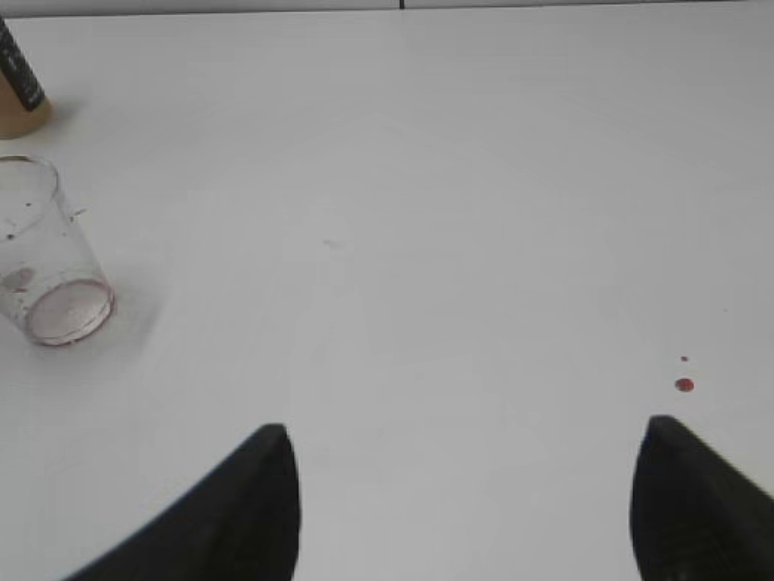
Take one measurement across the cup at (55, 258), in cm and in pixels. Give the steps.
True size ≈ 9.9 cm
Opposite edges: (55, 170), (55, 345)
Size in pixels = 345 - 170 = 175 px
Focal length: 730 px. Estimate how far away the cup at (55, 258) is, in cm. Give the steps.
Distance = focal length * true size / size in pixels = 730 * 9.9 / 175 = 41.3 cm
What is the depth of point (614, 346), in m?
0.407
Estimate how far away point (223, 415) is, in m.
0.388
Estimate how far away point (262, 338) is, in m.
0.420
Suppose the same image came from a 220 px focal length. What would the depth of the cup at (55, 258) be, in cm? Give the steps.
Distance = focal length * true size / size in pixels = 220 * 9.9 / 175 = 12.4 cm
